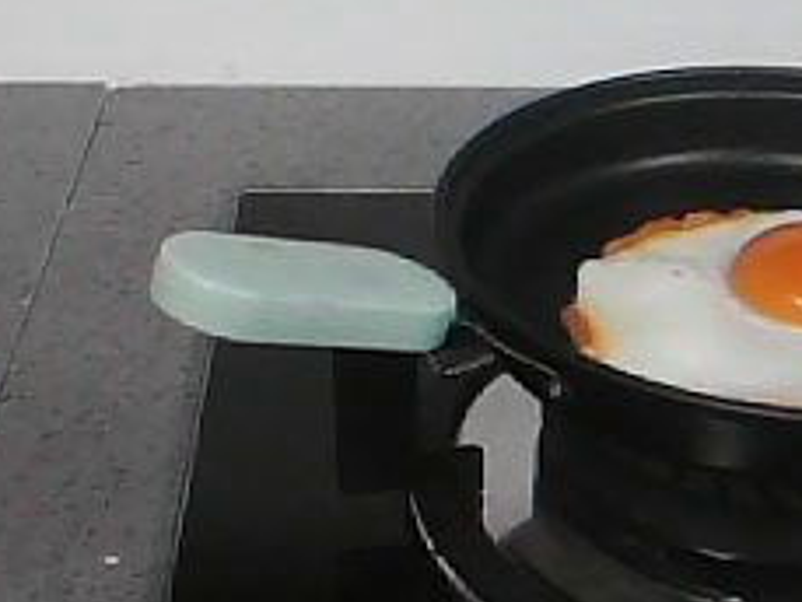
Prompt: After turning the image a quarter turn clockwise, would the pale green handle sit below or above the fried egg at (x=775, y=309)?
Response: above

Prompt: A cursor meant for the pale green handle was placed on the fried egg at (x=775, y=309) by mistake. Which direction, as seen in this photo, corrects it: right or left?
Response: left

